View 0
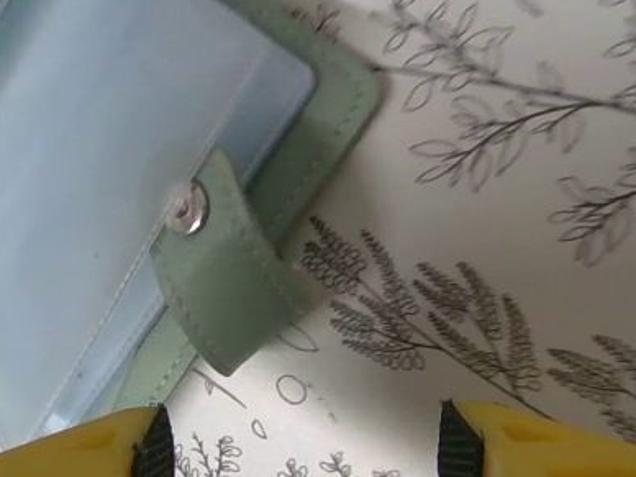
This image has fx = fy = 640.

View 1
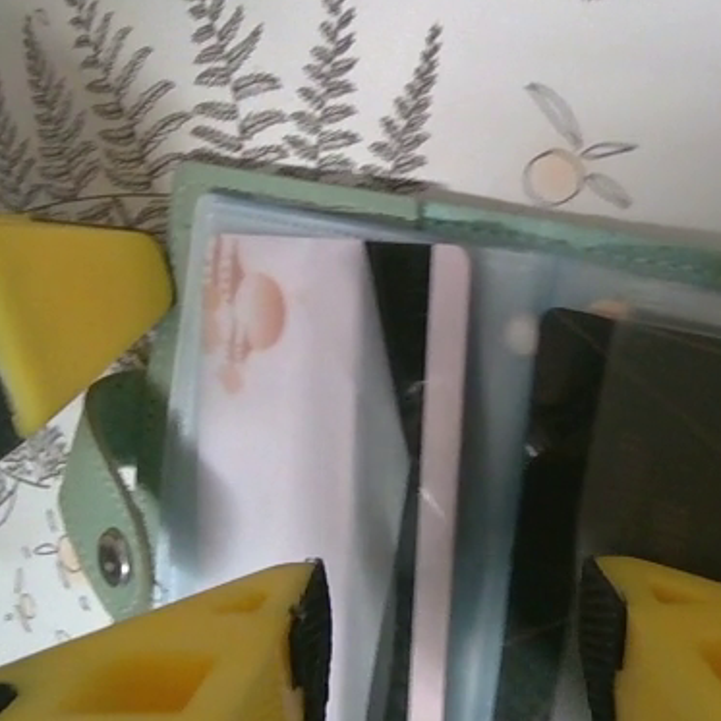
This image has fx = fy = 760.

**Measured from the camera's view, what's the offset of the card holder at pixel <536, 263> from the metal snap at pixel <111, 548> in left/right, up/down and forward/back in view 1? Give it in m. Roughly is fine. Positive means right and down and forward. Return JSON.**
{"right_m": 0.07, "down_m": -0.05, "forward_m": -0.03}

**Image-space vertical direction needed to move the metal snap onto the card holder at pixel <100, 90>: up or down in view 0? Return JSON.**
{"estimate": "up"}

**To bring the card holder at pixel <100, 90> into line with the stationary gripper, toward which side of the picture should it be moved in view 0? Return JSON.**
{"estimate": "right"}

